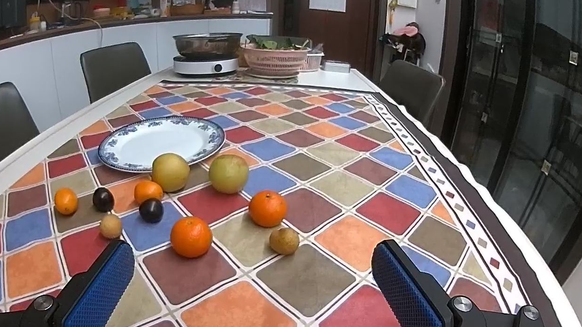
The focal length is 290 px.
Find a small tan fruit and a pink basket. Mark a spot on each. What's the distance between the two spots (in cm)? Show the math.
Small tan fruit: at (284, 240), depth ~ 25.7 cm
Pink basket: at (273, 62), depth ~ 91.8 cm
Offset in the image plane ~ 38.7 cm
Depth offset = 91.8 - 25.7 = 66.1 cm
Total distance = sqrt(offset in the image plane**2 + depth offset**2) = sqrt(38.7**2 + 66.1**2) = 76.6 cm
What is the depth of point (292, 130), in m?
0.549
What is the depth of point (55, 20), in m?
1.330
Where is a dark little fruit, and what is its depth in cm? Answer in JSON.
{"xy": [151, 210], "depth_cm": 29.6}
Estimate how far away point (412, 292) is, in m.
0.073
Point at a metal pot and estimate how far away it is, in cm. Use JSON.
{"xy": [219, 45], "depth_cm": 93.7}
